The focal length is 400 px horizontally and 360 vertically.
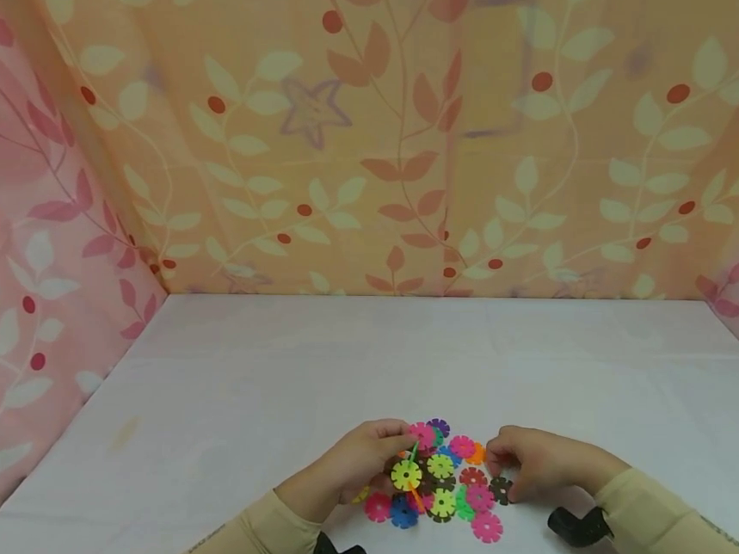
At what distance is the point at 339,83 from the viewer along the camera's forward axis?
523mm

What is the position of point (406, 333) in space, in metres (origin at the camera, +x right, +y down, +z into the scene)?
(0.063, 0.107, 0.686)

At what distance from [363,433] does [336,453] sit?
0.038 metres

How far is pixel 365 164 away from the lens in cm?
59.4

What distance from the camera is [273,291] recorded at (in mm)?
805

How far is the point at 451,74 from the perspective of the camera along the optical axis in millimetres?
496

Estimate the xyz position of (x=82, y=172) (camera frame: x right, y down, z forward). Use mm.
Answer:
(-410, -166, 588)

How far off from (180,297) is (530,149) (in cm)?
69.2

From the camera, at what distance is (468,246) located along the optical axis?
27.26 inches

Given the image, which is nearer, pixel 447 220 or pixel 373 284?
pixel 447 220

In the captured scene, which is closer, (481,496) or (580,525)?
(580,525)

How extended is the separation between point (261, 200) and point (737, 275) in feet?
2.584

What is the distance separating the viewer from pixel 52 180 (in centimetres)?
54.2

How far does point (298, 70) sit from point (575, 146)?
0.382 meters

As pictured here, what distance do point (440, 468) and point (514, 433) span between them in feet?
0.334

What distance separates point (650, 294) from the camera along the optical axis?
0.721 m

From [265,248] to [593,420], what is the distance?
1.937ft

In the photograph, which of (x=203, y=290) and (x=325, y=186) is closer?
(x=325, y=186)

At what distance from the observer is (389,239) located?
680mm

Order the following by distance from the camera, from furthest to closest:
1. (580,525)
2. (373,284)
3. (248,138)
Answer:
(373,284)
(248,138)
(580,525)

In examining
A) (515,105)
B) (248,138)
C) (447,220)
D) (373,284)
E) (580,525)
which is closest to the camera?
(580,525)

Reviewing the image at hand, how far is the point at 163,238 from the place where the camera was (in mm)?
721

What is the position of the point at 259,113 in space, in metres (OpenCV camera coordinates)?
(-0.151, -0.248, 0.555)
